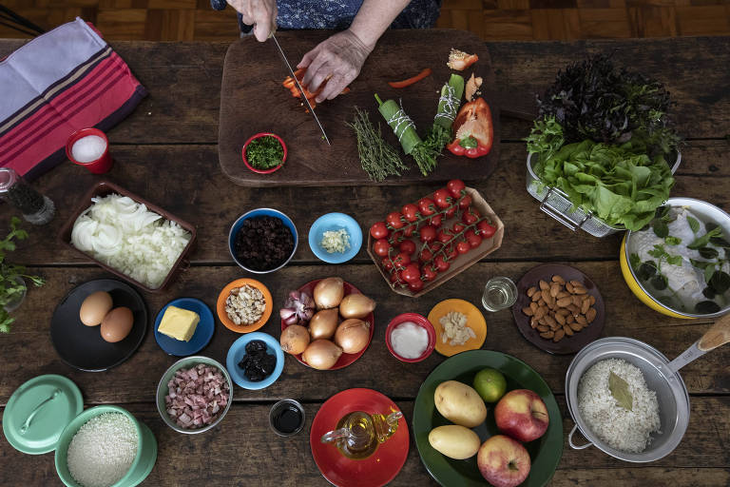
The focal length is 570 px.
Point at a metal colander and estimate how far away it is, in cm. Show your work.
Location: (566, 209)
Edges: (528, 192), (673, 173)
Apparent span = sqrt((673 - 528)**2 + (192 - 173)**2) = 146 px
Actual span ~ 24.2 cm
Distance = focal length * actual span / apparent span = 570 * 24.2 / 146 = 94.5 cm
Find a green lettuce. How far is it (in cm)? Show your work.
Location: (602, 176)
Edges: (528, 144), (662, 201)
Apparent span = sqrt((662 - 528)**2 + (201 - 144)**2) = 146 px
Actual span ~ 21.3 cm
Distance = focal length * actual span / apparent span = 570 * 21.3 / 146 = 83.2 cm
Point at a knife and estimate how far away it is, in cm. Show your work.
Location: (300, 88)
Edges: (272, 32), (330, 145)
Apparent span = sqrt((330 - 272)**2 + (145 - 32)**2) = 127 px
Actual span ~ 22.1 cm
Distance = focal length * actual span / apparent span = 570 * 22.1 / 127 = 99.2 cm
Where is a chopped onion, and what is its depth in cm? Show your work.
Location: (129, 238)
Edges: (77, 218), (177, 258)
Apparent span = sqrt((177 - 77)**2 + (258 - 218)**2) = 108 px
Actual span ~ 17.6 cm
Distance = focal length * actual span / apparent span = 570 * 17.6 / 108 = 92.9 cm
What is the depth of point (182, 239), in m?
0.946
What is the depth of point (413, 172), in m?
0.988
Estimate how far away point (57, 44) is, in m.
0.994
